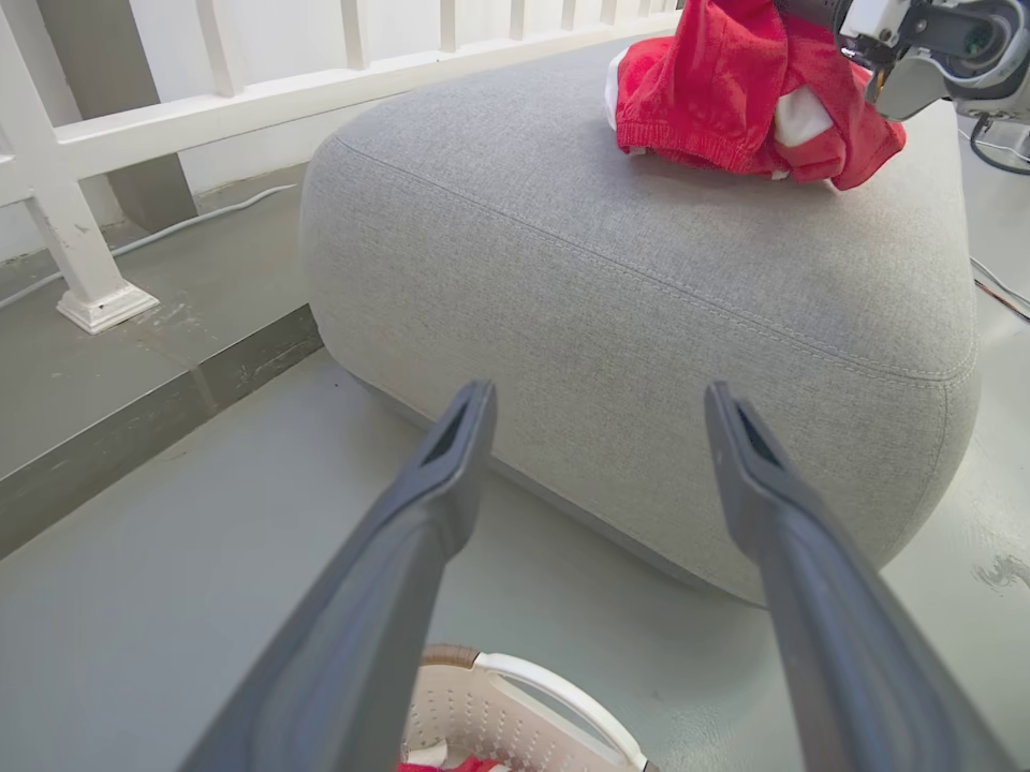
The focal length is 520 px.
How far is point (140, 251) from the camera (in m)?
0.627
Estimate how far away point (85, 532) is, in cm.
44.5
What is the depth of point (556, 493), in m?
0.454
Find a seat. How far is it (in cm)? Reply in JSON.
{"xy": [647, 323], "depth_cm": 32.0}
